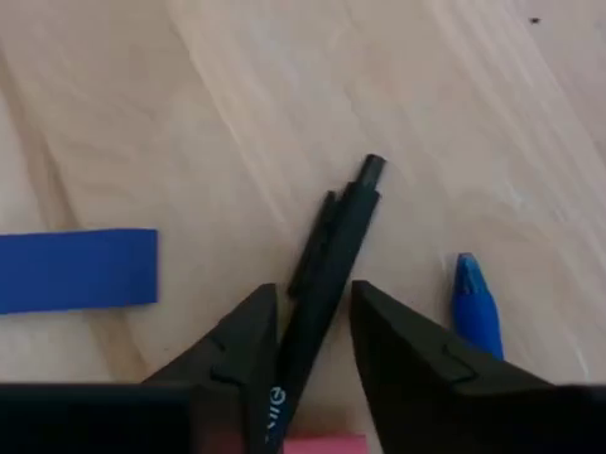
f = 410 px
<question>I'd like the distance from the camera to the black pen @ [327, 273]. No need to be exact. Say it as you would aloud.</question>
<answer>Ten centimetres</answer>
<question>need distance the blue eraser @ [53, 270] to the black pen @ [327, 273]
No need to be exact. Say it as you would aloud.</question>
<answer>Six centimetres</answer>
<question>What's the camera's distance to the blue eraser @ [53, 270]? No need to be exact. Say it as you would aloud.</question>
<answer>Nine centimetres</answer>
<question>What's the distance from my viewpoint to the point at [427, 322]? No need to be exact. Say it as you would aloud.</question>
<answer>Eight centimetres</answer>
<question>Tell me how far into the scene the point at [62, 92] sits, measured from the camera. No need to be exact. Say it as you would aloud.</question>
<answer>Ten centimetres</answer>
<question>Give me the depth of the point at [520, 264]. No need to be exact. Say it as you would aloud.</question>
<answer>Eleven centimetres</answer>
